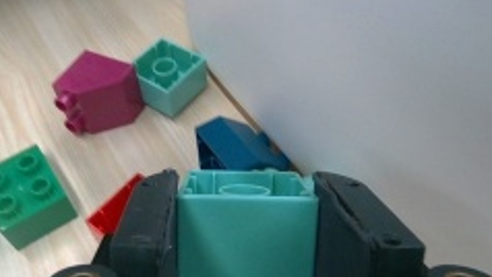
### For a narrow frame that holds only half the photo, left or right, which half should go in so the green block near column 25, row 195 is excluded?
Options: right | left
right

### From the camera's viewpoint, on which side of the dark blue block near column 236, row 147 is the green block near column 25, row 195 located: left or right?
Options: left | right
left

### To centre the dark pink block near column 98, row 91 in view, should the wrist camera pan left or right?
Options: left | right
left

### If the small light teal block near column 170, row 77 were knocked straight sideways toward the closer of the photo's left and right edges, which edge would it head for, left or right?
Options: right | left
left

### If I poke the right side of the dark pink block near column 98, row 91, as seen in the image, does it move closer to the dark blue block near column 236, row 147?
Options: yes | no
no

